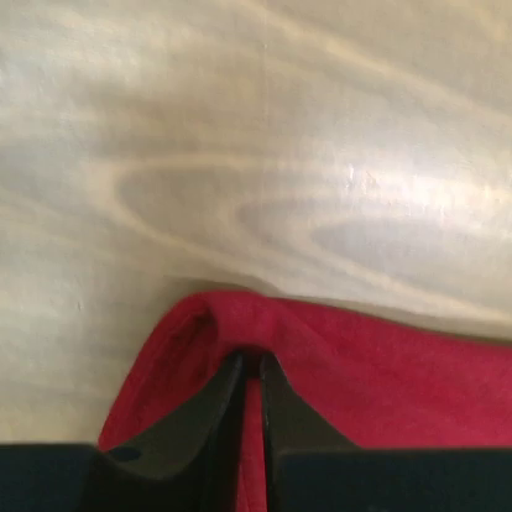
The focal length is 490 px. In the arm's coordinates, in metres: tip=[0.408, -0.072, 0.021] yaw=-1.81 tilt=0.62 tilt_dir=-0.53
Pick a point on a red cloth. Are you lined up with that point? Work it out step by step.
Red cloth: at (428, 371)
Going straight down, the gripper lands at: (247, 359)
Offset right in the picture ≈ 0.062 m
Offset up in the picture ≈ -0.009 m
Picture right, in the arm's axes = (cos(yaw), sin(yaw)) = (cos(-1.81), sin(-1.81)) = (-0.237, -0.972)
Picture up, in the arm's axes = (-sin(yaw), cos(yaw)) = (0.972, -0.237)
Move = offset right × picture right + offset up × picture up = 0.062 × (-0.237, -0.972) + (-0.009) × (0.972, -0.237) = (-0.023, -0.058) m
New position = tip + move = (0.408, -0.072) + (-0.023, -0.058) = (0.385, -0.130) m
Length of the move = √((-0.023)² + (-0.058)²) = 0.062 m
Lined up (within 0.02 m)? 0.062 ≥ 0.02, so no
